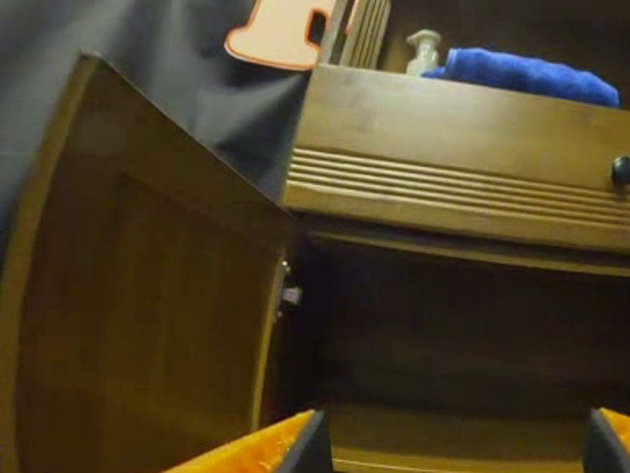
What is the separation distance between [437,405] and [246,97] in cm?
56.9

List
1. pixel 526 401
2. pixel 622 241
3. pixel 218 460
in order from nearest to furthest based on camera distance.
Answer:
pixel 218 460 → pixel 622 241 → pixel 526 401

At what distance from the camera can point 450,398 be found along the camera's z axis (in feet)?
2.10

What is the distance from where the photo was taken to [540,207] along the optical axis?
13.71 inches

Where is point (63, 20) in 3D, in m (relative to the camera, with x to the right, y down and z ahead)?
(-0.374, -0.312, 0.614)

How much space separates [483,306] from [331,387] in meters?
0.23

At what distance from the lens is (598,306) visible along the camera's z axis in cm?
60.9

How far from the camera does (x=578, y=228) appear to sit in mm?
341

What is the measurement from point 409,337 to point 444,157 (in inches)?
14.18

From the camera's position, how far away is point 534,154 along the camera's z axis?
0.36 metres

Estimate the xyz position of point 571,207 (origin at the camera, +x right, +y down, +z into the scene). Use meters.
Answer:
(0.185, -0.022, 0.345)

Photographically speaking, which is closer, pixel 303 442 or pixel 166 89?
pixel 303 442

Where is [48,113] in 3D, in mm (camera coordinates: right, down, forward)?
(-357, -160, 603)

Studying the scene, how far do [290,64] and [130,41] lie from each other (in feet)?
0.85

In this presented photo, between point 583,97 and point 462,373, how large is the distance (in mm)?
425

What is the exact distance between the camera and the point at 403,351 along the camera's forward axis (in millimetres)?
656

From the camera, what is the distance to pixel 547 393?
0.62m

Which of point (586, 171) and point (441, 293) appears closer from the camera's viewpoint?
point (586, 171)

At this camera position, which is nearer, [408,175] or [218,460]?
[218,460]

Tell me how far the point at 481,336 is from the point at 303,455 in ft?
1.81

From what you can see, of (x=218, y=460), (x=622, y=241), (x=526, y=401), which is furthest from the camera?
(x=526, y=401)

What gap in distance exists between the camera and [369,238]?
370 millimetres

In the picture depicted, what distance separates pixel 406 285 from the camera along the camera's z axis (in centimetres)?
65.8
